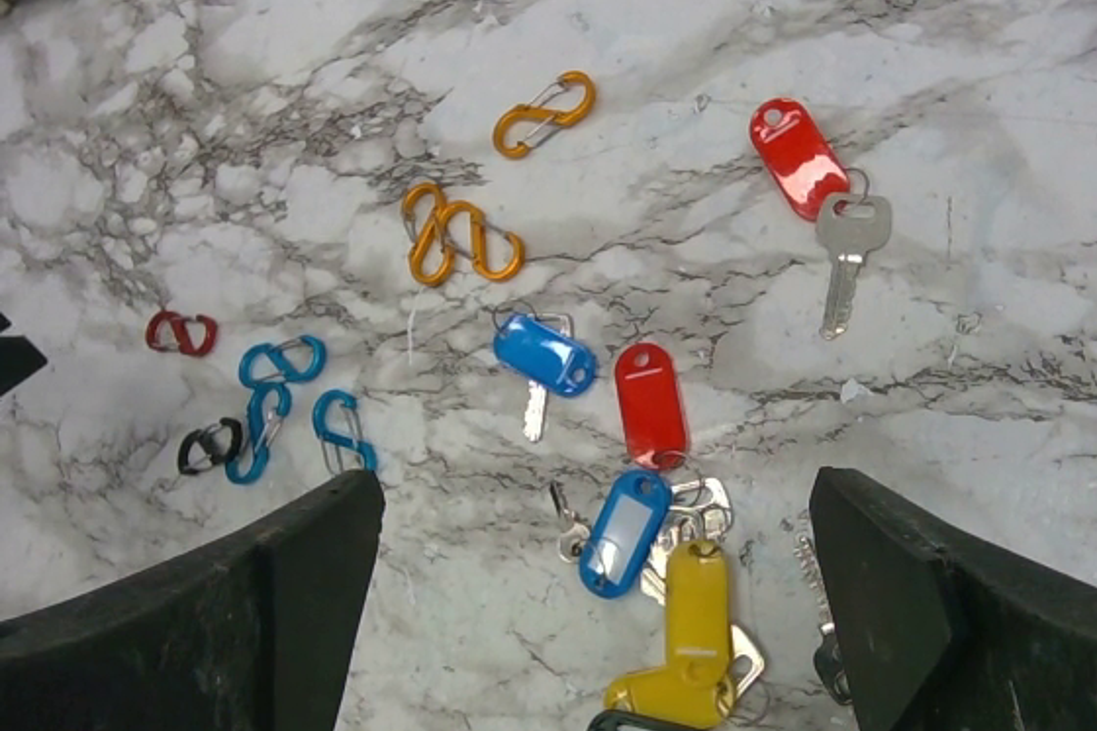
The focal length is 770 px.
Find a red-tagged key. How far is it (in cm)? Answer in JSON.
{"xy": [790, 144], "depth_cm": 27.8}
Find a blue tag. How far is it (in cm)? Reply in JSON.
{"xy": [637, 502], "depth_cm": 27.5}
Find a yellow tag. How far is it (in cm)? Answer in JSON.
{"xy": [690, 692], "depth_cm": 25.6}
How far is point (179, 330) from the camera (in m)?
0.405
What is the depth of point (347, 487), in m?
0.131
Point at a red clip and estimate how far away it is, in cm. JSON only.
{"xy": [185, 345], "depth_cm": 40.2}
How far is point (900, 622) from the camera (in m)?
0.105
